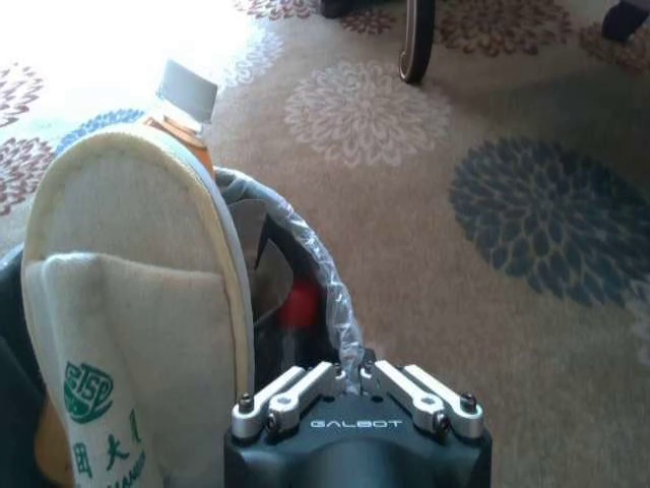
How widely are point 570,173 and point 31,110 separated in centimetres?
145.6

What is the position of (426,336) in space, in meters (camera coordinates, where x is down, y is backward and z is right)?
(0.100, -0.512, 0.150)

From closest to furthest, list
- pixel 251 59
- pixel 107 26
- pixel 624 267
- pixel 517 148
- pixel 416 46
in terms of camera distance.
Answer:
1. pixel 624 267
2. pixel 517 148
3. pixel 416 46
4. pixel 251 59
5. pixel 107 26

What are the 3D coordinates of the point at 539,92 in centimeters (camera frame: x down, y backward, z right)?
(-32.1, -89.4, 57.2)

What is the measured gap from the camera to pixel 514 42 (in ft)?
3.531

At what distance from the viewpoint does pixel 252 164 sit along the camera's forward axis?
0.781 metres

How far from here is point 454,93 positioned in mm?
917

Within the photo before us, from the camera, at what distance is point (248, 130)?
0.862 m

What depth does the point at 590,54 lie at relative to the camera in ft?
3.288

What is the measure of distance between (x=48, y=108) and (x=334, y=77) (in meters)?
0.870

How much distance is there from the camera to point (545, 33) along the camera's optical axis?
1105mm

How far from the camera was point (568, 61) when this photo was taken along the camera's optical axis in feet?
3.236

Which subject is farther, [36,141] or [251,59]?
[251,59]

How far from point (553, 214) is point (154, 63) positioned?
122.7 cm

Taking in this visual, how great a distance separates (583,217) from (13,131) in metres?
1.423

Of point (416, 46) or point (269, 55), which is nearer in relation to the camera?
point (416, 46)

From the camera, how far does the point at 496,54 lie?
3.386 ft
